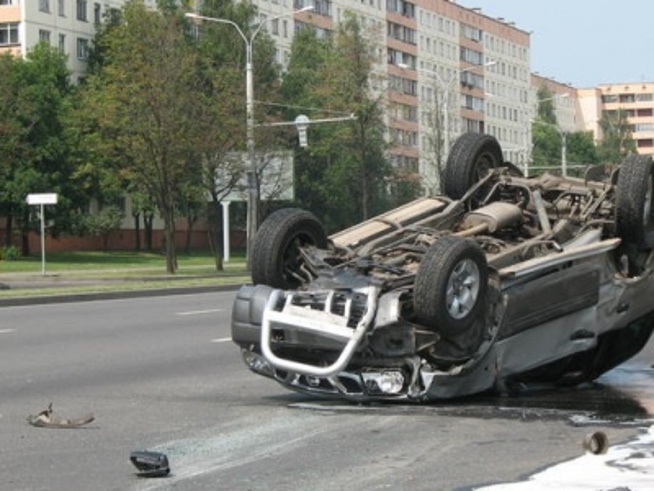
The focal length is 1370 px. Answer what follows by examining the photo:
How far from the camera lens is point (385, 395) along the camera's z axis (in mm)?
9741

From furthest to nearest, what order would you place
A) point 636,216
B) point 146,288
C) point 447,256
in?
point 146,288 → point 636,216 → point 447,256

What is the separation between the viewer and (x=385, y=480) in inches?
285

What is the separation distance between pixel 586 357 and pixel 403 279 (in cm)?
252

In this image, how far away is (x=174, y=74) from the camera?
4945cm

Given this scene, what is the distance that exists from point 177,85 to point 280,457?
42.5 meters

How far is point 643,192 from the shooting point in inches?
431

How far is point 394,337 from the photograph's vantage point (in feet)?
30.9

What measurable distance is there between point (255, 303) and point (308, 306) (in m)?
0.50

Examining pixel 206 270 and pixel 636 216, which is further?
pixel 206 270

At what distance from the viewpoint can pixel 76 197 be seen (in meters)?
80.3

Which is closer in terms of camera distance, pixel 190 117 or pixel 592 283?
pixel 592 283

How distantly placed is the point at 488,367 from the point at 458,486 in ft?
9.26

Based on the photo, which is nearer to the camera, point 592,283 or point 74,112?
point 592,283

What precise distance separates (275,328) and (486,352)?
1510 millimetres

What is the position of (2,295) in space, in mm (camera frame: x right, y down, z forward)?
(-7038, 1082, 29949)

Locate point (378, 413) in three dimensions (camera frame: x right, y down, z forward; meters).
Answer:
(0.37, 1.19, 9.72)

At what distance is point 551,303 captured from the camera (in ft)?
33.4

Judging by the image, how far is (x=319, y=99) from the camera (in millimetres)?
78755

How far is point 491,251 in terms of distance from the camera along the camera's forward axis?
10.4 metres

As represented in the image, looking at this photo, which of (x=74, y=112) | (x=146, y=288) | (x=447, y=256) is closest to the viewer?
(x=447, y=256)

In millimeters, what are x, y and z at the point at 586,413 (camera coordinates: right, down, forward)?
(1865, 1207, 9782)

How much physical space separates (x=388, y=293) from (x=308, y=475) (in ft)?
7.49
